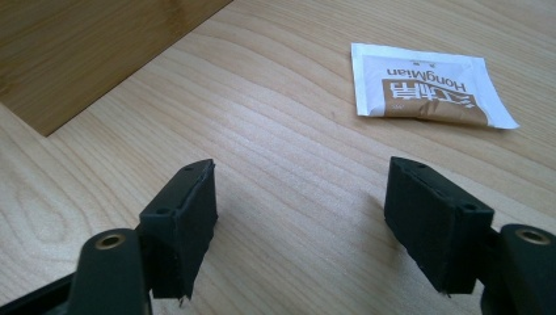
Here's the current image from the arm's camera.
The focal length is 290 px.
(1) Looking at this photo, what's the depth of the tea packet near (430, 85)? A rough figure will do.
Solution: 5 in.
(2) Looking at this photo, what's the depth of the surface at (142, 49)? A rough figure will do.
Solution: 6 in.
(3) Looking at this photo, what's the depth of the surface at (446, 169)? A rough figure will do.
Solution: 5 in.
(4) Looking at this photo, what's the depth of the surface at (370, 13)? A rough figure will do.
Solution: 7 in.
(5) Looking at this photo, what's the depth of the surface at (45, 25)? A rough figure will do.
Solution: 4 in.
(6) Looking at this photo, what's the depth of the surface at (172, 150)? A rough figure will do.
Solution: 5 in.
